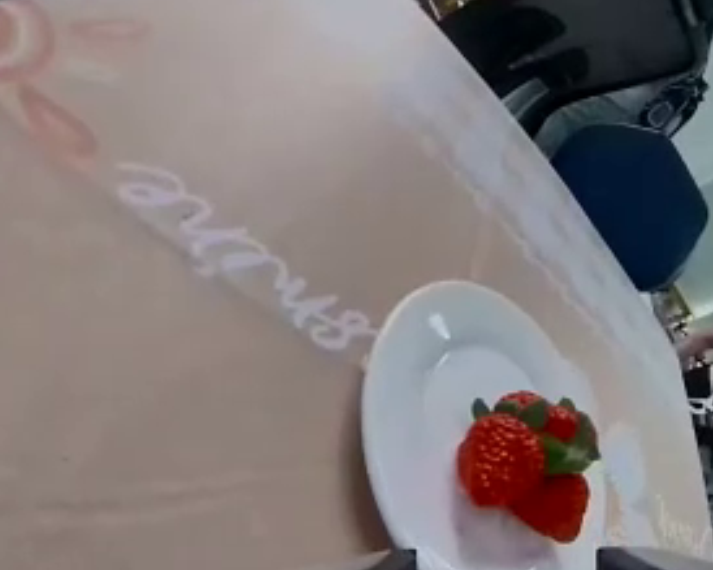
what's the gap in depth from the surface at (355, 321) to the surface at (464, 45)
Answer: Around 26.2 inches, I think.
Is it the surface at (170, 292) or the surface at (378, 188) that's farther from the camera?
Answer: Looks like the surface at (378, 188).
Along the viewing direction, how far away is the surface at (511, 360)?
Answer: Depth: 7.4 inches.
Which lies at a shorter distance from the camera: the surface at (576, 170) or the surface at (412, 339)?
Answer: The surface at (412, 339) is closer.
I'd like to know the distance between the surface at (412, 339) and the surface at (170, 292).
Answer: Estimated: 3.3 inches.
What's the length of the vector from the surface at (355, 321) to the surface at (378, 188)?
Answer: The distance is about 3.0 inches.
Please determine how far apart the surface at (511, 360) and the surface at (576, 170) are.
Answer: They're about 33.8 inches apart.
